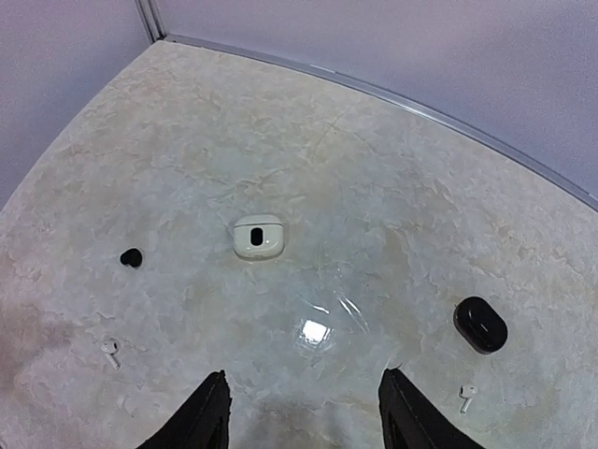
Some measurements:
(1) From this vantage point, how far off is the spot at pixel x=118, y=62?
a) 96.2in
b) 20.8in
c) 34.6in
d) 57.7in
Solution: b
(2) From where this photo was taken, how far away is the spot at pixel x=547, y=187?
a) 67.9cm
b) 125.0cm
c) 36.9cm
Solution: c
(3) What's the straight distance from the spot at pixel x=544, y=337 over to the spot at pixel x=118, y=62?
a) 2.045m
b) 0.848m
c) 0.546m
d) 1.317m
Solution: b
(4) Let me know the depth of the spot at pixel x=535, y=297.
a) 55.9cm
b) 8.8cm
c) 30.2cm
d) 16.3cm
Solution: c
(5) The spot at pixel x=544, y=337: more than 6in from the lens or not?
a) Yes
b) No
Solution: a
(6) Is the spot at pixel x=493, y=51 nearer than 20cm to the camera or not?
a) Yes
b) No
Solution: b
